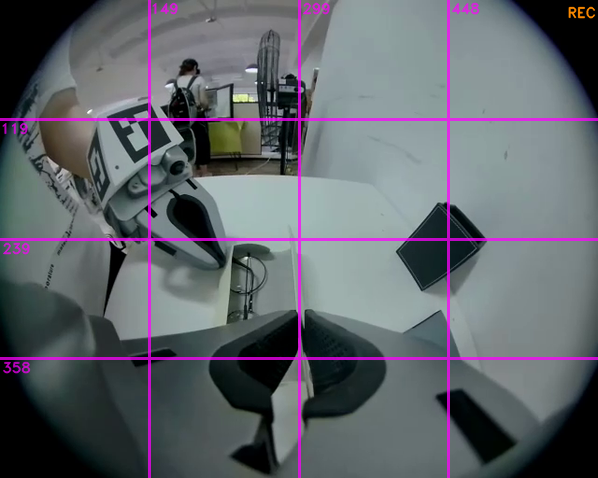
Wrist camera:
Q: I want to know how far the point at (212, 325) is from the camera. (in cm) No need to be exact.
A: 13 cm
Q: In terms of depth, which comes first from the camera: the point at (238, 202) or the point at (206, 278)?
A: The point at (206, 278)
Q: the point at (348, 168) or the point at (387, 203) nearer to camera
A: The point at (387, 203)
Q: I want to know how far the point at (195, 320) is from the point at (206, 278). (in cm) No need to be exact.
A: 6 cm
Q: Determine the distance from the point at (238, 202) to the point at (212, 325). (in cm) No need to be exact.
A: 24 cm
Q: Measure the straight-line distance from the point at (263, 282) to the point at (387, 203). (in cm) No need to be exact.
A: 40 cm
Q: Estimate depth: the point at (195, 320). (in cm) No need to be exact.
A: 13 cm
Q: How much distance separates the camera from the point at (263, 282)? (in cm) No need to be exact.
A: 18 cm
